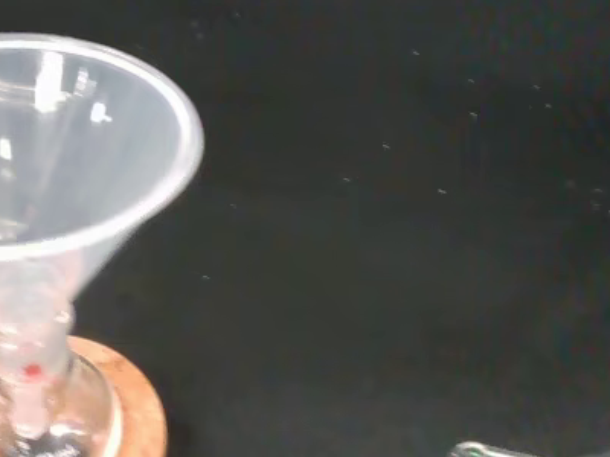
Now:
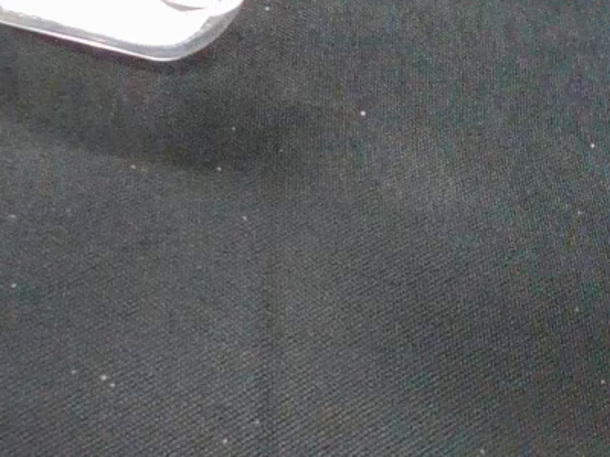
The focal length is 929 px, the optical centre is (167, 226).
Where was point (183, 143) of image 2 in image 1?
out of view
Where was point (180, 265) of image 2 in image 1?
out of view
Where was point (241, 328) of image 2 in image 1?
out of view
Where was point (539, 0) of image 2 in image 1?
out of view
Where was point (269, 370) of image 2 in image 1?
out of view
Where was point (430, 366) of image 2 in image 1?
out of view
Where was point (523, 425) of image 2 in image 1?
out of view
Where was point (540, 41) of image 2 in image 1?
out of view
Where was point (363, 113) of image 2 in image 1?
out of view
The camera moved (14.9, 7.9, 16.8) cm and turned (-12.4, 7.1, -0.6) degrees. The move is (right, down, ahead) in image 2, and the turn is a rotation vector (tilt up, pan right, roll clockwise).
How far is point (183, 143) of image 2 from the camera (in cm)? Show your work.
In image 1: out of view, so can't triangulate
Depth ≈ 17.6 cm
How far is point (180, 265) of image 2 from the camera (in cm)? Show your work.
In image 1: out of view, so can't triangulate
Depth ≈ 16.2 cm
